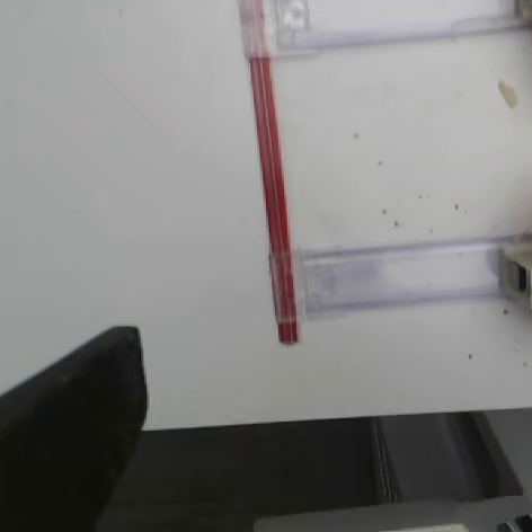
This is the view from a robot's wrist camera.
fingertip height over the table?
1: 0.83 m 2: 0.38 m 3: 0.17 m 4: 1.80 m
3
